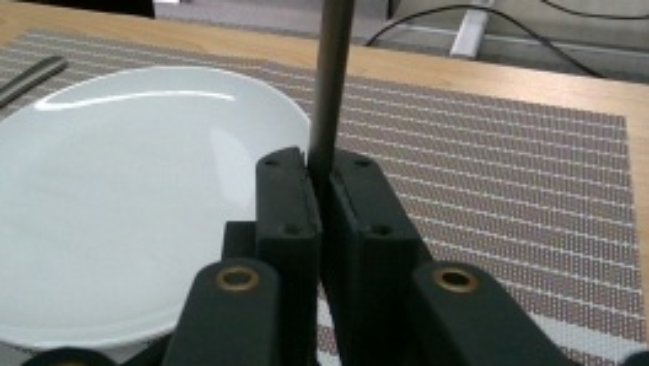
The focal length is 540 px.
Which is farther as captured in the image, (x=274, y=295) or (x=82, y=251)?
(x=82, y=251)

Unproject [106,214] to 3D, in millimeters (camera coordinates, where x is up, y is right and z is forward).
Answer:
(-16, -110, 261)

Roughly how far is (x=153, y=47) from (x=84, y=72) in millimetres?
56

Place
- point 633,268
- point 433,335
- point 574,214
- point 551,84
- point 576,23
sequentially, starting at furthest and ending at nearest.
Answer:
point 576,23 → point 551,84 → point 574,214 → point 633,268 → point 433,335

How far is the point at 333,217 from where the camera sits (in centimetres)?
9.2

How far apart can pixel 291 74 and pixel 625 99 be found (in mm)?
201

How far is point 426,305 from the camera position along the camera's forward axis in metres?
0.069

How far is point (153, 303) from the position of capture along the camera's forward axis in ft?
0.722

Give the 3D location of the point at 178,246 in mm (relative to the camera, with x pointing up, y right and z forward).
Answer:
(-30, -69, 246)

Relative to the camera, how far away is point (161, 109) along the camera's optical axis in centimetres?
32.3

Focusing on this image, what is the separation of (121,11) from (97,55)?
1170mm

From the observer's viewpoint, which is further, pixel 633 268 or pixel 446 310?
pixel 633 268

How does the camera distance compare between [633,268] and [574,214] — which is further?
[574,214]

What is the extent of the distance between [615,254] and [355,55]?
0.677ft

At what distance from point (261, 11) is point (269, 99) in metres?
1.654

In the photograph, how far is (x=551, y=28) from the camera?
65.22 inches

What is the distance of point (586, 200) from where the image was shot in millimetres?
270

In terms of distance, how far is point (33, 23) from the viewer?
44.0 centimetres

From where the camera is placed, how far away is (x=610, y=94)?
33.3cm

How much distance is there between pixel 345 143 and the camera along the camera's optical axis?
0.999 feet

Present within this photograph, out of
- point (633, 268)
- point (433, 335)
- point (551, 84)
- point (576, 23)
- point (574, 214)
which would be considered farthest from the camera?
point (576, 23)

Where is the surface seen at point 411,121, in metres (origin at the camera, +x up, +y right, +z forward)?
(0.036, 0.050, 0.318)

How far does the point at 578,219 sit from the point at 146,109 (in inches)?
9.62
